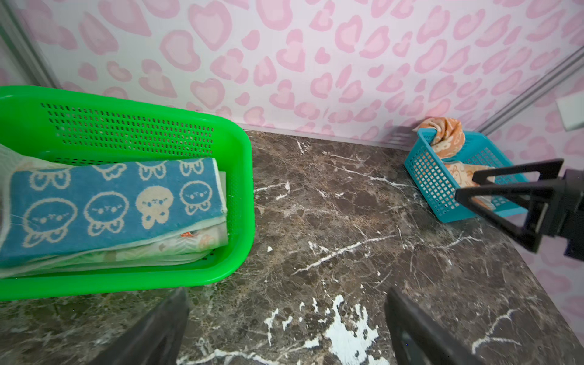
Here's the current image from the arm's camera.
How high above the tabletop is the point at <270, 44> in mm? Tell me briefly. Its height is 179 mm.
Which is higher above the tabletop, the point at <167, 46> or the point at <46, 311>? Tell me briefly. It's the point at <167, 46>.
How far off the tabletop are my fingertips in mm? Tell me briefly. I'd estimate 264 mm.
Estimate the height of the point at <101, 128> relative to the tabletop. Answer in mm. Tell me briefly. It's 55 mm up.
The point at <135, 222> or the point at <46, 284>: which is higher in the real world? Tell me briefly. It's the point at <46, 284>.
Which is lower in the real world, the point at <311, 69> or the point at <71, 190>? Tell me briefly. It's the point at <71, 190>.
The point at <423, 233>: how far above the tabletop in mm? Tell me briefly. Its height is 0 mm.
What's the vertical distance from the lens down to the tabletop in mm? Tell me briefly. The camera is at 366 mm.
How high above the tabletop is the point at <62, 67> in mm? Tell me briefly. Its height is 55 mm.
